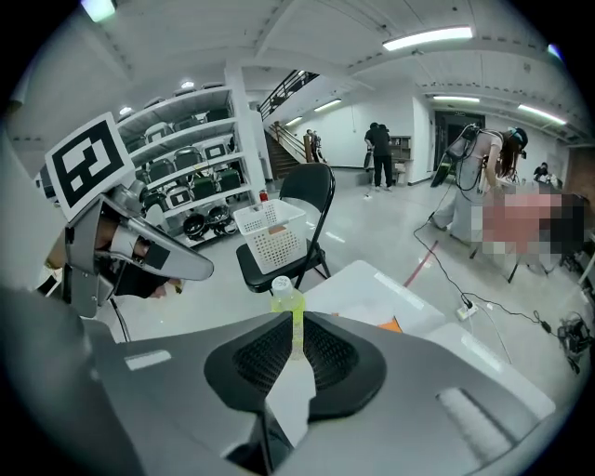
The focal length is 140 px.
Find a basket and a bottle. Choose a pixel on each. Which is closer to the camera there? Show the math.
Basket: pixel (271, 227), depth ≈ 47.1 cm
Bottle: pixel (285, 297), depth ≈ 21.1 cm
Comparison: 21.1 < 47.1
Closer: bottle
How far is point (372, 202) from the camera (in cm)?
224.4
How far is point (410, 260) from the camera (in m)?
1.017
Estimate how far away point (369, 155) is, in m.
2.955
